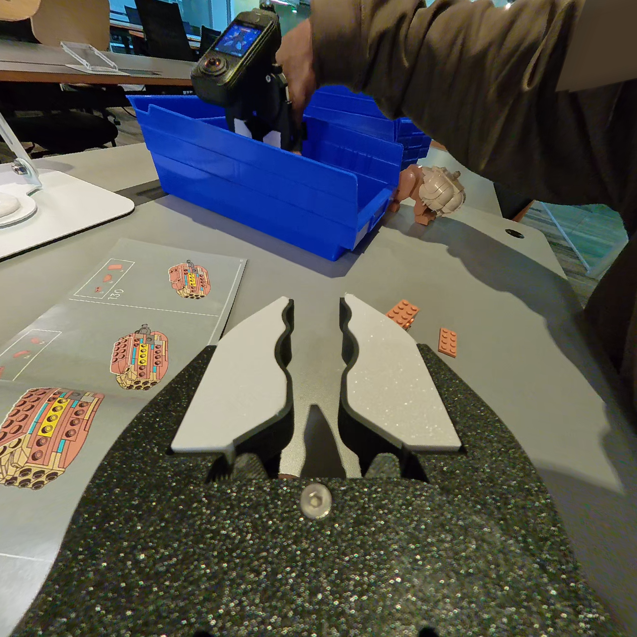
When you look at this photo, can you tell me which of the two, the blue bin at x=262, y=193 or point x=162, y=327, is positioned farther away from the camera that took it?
The blue bin at x=262, y=193.
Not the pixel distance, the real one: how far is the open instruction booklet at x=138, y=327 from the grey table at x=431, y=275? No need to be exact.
32 cm.
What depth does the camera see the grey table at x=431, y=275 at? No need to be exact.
34 cm.
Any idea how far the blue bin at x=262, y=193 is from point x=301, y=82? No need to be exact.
15 cm.
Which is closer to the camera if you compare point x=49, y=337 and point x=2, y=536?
Point x=2, y=536.
